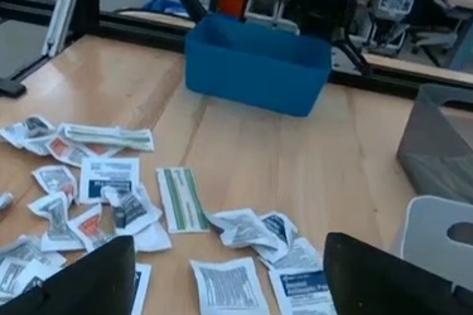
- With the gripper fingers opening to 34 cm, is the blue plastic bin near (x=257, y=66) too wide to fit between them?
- No.
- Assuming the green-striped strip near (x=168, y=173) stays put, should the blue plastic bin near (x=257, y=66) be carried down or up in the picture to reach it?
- Down.
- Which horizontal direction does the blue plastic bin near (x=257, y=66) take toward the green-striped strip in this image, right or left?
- Left.
